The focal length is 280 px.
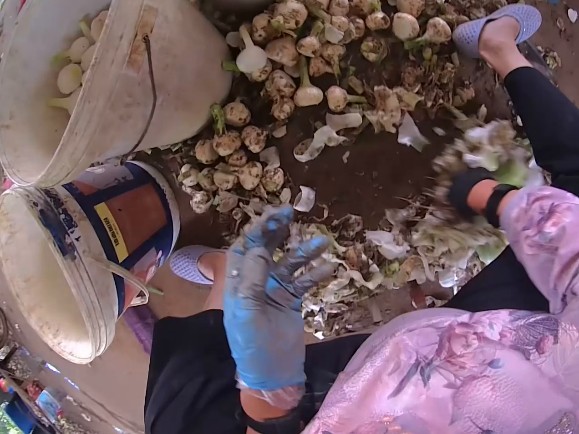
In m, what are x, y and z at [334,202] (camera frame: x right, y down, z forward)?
(0.092, -0.030, 0.567)

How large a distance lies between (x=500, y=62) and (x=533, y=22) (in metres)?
0.19

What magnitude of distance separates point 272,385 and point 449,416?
0.14m

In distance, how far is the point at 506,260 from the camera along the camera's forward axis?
1.103 feet

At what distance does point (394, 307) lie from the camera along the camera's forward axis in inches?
24.51

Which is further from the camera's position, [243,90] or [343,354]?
[243,90]

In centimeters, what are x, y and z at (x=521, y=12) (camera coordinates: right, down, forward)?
(42.0, -41.7, 28.7)

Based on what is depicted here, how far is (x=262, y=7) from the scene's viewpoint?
0.42 m

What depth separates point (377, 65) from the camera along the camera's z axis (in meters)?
0.45

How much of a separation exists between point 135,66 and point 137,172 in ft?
1.17

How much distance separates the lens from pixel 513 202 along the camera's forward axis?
10.04 inches

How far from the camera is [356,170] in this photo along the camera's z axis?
21.12 inches

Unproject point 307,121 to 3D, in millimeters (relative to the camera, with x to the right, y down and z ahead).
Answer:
(30, -180, 505)

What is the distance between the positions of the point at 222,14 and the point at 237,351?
57.4 centimetres

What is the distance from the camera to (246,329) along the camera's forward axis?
18.4cm

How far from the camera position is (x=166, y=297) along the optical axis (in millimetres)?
710

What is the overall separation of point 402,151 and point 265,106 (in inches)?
11.09

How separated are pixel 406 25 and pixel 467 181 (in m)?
0.31

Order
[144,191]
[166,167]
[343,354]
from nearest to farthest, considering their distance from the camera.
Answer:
[343,354] → [144,191] → [166,167]

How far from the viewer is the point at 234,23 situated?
1.473ft

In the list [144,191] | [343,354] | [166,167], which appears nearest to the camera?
[343,354]
